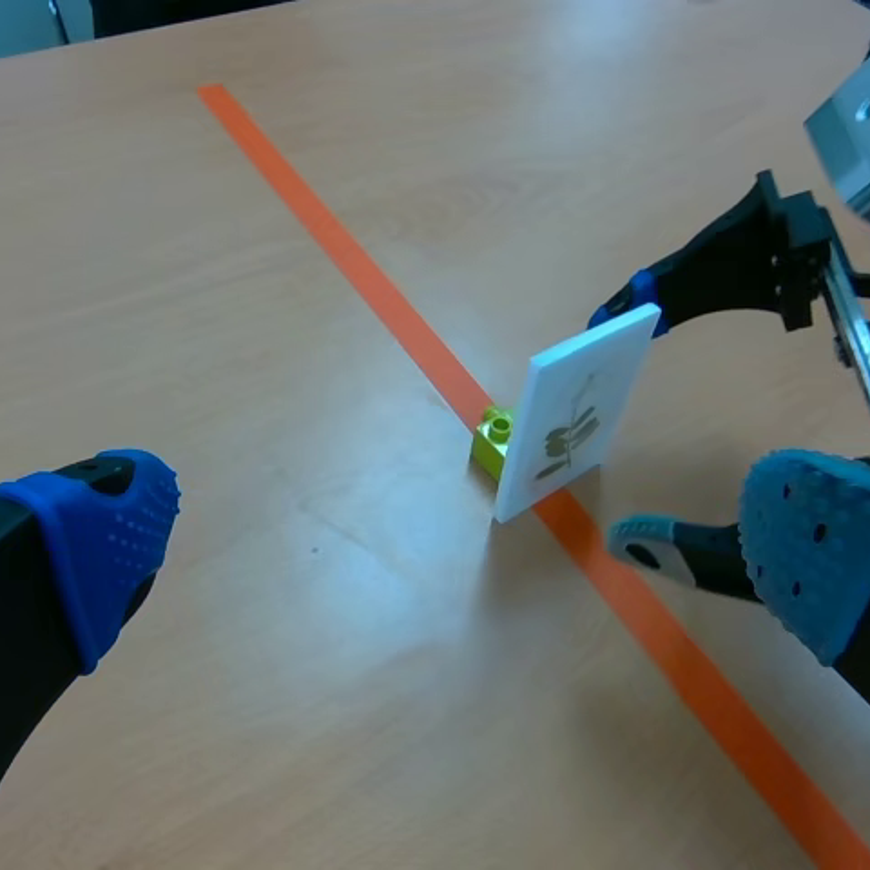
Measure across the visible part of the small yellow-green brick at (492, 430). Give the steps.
True size ~ 3.0 cm
Endpoints: (482, 474), (498, 407)
Size in the image = sqrt((498 - 482)**2 + (474 - 407)**2) = 69 px
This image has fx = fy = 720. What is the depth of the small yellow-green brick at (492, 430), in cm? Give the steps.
Distance from the camera = focal length * true size / size in the image = 720 * 3.0 / 69 = 31.3 cm
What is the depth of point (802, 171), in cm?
44.0
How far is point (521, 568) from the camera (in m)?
0.289
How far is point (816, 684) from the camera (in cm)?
26.9
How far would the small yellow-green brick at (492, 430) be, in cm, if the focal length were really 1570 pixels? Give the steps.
Distance from the camera = focal length * true size / size in the image = 1570 * 3.0 / 69 = 68.3 cm
